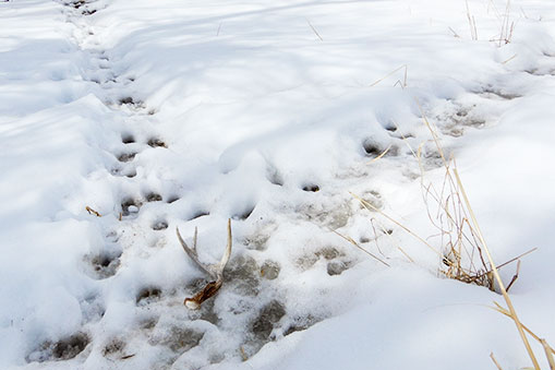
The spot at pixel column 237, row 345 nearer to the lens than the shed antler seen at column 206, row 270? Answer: yes
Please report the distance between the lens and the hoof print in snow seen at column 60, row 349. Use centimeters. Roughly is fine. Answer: 148 cm
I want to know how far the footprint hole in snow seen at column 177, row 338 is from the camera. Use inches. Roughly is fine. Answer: 59 in
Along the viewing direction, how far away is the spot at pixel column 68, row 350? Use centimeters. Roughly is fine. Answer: 148 cm
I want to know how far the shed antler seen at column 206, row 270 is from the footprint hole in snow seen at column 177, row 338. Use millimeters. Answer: 291 mm
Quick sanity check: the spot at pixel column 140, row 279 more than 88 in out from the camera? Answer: no
